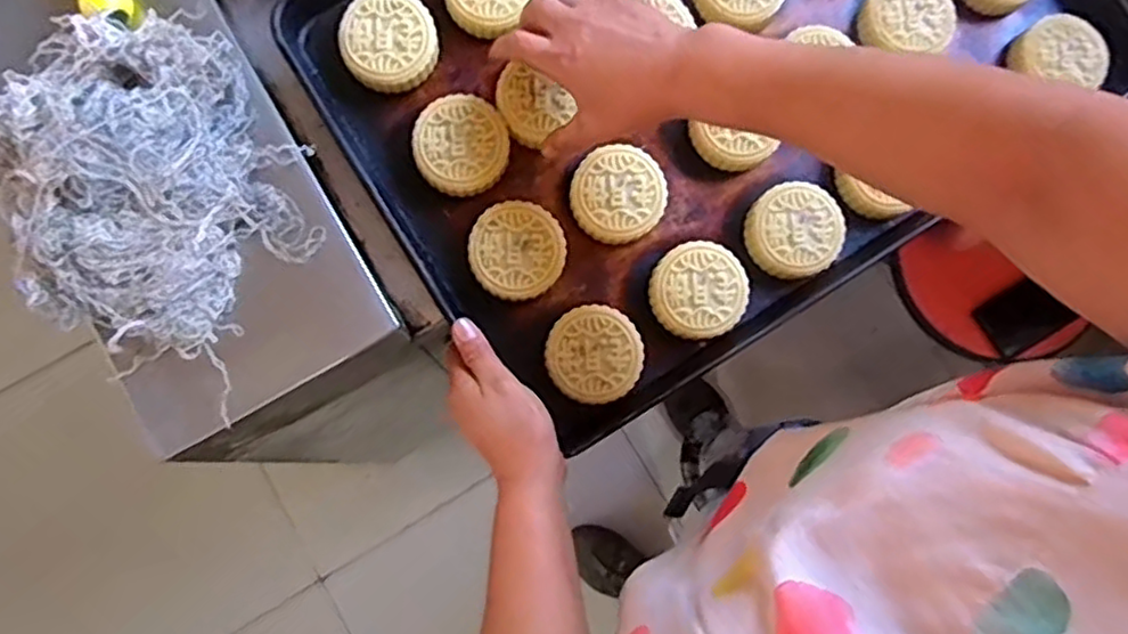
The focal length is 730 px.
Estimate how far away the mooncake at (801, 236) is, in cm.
56.6
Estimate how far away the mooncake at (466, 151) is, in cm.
54.5
